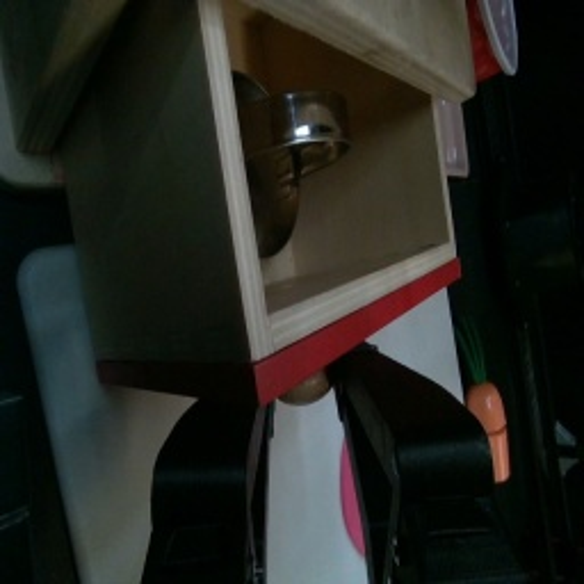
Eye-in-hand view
The distance of the surface at 231,268 from the surface at 192,370 is about 0.9 in.
A string stretched from the surface at 144,514 to the metal cutter located at 309,126 would measure 4.8 in.
In the real scene, the surface at 539,277 and the surface at 42,550 are separated by 20.9 in, point to point.
The estimated depth of the surface at 539,277 from the camera is 17.9 in.
As far as I can tell, the metal cutter located at 309,126 is 4.6 in from the camera.
The actual distance between the surface at 126,67 and the surface at 128,165 is close to 0.7 in.
